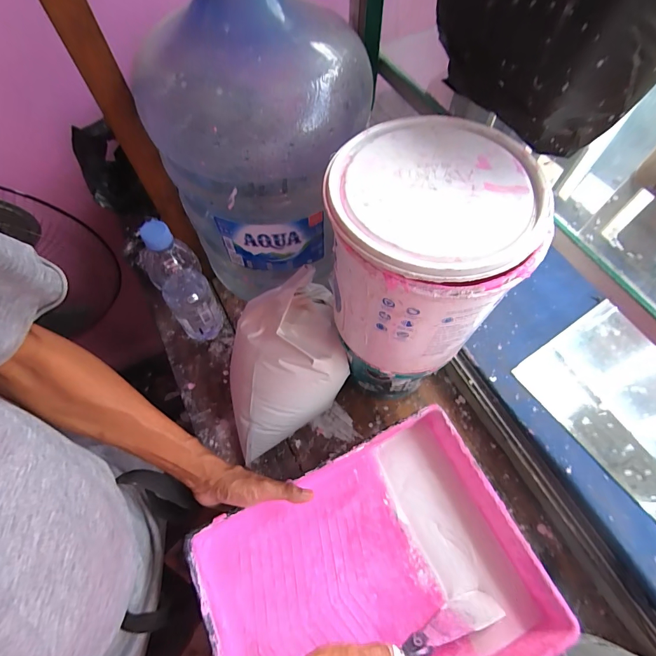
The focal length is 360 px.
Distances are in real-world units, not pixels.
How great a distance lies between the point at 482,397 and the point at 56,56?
77.2cm

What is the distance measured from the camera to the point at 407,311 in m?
0.302

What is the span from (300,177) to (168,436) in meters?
0.312

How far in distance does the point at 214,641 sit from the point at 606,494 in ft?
1.641

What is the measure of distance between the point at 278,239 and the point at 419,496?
0.392m

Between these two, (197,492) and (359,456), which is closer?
(197,492)

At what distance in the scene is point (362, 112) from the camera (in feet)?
1.244

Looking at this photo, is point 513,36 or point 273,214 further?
point 273,214

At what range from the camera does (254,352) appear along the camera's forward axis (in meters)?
0.505

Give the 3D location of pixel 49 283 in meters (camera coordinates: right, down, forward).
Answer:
(-0.221, -0.035, 0.286)

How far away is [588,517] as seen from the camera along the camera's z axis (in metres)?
0.453

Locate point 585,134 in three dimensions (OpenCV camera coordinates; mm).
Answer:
(245, -185, 344)

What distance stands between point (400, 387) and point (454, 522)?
0.186m

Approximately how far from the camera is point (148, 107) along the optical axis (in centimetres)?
37.6

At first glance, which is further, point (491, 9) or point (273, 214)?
point (273, 214)

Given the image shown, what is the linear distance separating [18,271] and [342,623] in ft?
1.549

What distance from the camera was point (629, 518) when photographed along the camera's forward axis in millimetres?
458

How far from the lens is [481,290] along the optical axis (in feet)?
0.869

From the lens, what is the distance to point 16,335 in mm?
293

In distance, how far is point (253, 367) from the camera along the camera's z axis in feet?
1.650

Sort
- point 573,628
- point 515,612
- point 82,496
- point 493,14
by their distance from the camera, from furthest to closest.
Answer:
1. point 515,612
2. point 573,628
3. point 493,14
4. point 82,496

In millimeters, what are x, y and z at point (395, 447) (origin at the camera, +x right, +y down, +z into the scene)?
(98, 172, 521)

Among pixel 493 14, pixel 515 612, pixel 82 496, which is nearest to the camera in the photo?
pixel 82 496
